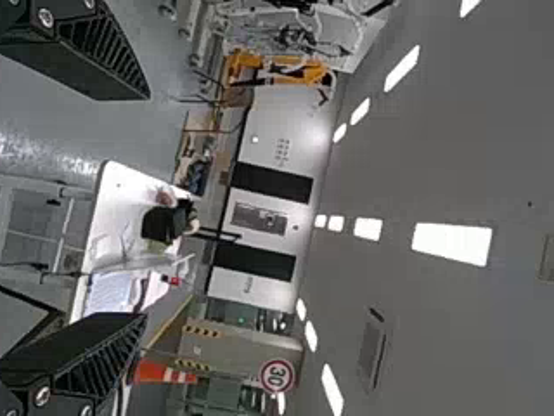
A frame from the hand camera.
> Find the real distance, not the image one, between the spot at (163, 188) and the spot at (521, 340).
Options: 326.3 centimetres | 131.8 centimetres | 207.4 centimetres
207.4 centimetres
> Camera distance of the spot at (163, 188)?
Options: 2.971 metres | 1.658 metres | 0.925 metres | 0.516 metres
1.658 metres
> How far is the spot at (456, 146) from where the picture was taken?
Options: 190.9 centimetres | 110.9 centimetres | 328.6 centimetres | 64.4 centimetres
328.6 centimetres
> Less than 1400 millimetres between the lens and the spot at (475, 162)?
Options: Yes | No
No
